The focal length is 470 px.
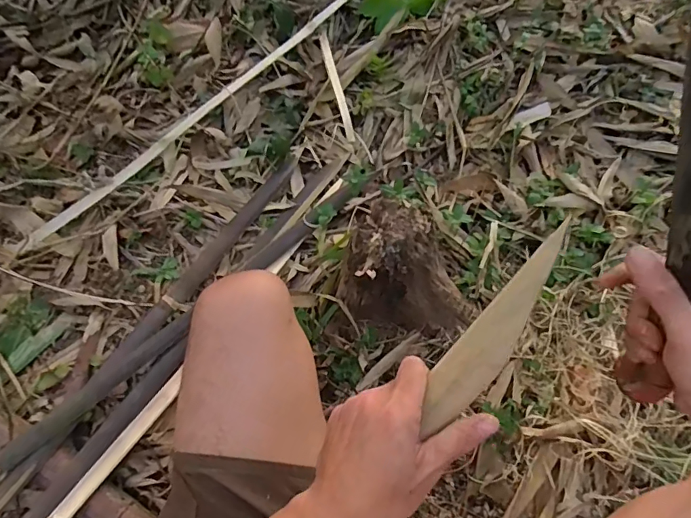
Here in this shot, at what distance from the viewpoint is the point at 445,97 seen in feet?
3.592

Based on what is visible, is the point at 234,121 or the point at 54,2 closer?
the point at 234,121

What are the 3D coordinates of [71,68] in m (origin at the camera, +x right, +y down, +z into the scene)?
(-0.679, -0.474, 1.209)

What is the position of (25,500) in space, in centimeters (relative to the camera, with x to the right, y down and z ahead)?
(-49.0, 37.0, 75.1)

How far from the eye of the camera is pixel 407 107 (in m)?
1.091

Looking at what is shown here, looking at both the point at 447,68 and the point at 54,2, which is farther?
the point at 54,2

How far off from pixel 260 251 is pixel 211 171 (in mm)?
246

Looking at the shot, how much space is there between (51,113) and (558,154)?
1.165 m

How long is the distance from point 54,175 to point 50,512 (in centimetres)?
69.4

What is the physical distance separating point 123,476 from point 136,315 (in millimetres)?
271

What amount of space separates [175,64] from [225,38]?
5.78 inches

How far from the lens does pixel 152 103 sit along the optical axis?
1128mm

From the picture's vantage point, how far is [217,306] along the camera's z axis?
1.571 feet

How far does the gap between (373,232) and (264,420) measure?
1.038 ft

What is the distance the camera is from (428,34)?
115.2 cm

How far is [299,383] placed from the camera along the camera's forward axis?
0.462 meters

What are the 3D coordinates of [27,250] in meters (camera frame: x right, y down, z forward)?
(-0.576, -0.016, 0.888)

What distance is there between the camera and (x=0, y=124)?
1154mm

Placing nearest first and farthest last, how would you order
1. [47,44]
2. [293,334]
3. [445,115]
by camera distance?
[293,334] < [445,115] < [47,44]

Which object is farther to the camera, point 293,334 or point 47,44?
point 47,44

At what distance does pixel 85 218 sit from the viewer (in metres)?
0.965

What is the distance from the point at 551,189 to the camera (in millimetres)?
922

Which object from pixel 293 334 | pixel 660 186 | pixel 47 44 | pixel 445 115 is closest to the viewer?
pixel 293 334
